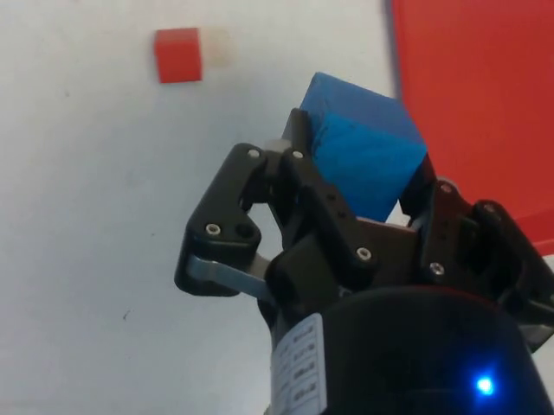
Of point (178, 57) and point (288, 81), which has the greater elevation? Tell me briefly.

It's point (178, 57).

